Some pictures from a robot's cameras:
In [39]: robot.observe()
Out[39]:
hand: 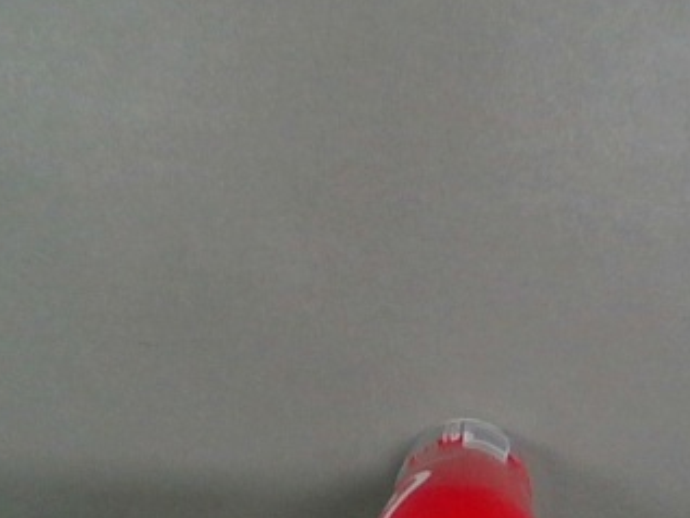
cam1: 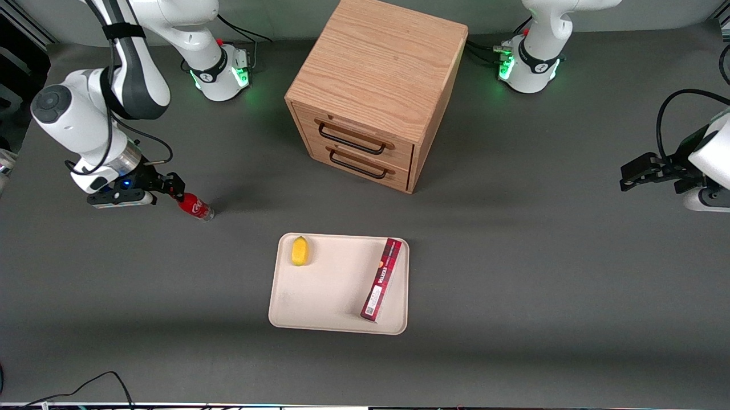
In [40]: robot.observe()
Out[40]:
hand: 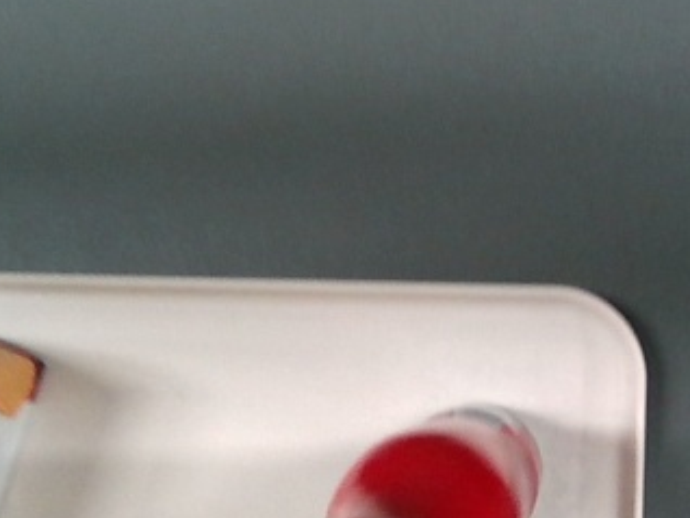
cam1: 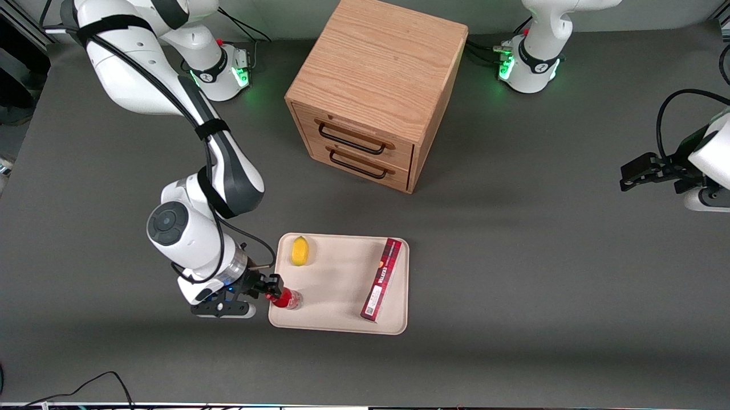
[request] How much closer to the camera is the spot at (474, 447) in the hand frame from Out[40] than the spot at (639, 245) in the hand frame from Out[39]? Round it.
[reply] 11 cm.
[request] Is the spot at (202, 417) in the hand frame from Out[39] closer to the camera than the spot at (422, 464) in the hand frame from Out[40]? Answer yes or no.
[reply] No.
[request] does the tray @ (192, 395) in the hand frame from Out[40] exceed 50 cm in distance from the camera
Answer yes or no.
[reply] No.
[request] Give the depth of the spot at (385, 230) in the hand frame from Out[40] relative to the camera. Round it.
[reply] 35 cm.
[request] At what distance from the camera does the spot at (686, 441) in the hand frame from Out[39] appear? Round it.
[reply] 32 cm.
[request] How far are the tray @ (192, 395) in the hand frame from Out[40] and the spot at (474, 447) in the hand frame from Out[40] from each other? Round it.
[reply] 18 cm.
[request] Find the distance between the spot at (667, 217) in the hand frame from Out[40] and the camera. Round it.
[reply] 32 cm.
